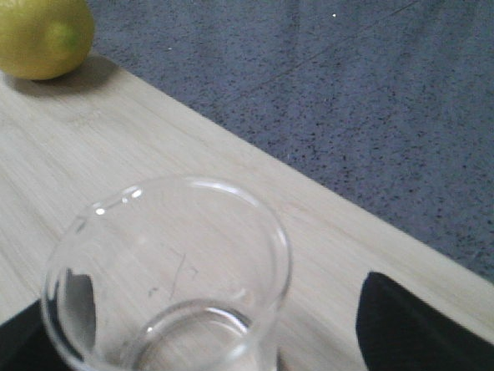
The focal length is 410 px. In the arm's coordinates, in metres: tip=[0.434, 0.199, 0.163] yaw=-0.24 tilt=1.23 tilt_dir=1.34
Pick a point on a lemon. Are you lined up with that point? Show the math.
Lemon: at (35, 39)
Where the gripper would land if lowered straight down: (235, 338)
Gap right in the image: about -0.099 m
Gap up in the image: about 0.154 m
Image right, in the arm's axes = (cos(yaw), sin(yaw)) = (cos(-0.24), sin(-0.24)) = (0.971, -0.238)
Image up, in the arm's axes = (-sin(yaw), cos(yaw)) = (0.238, 0.971)
Move = gap right * image right + gap up * image up = -0.099 * (0.971, -0.238) + 0.154 * (0.238, 0.971) = (-0.059, 0.173) m
Goal = tip + move = (0.434, 0.199) + (-0.059, 0.173) = (0.375, 0.372) m
Distance to move = sqrt((-0.059)^2 + 0.173^2) = 0.183 m
Lined up (within 0.02 m)? 0.183 >= 0.02, so no
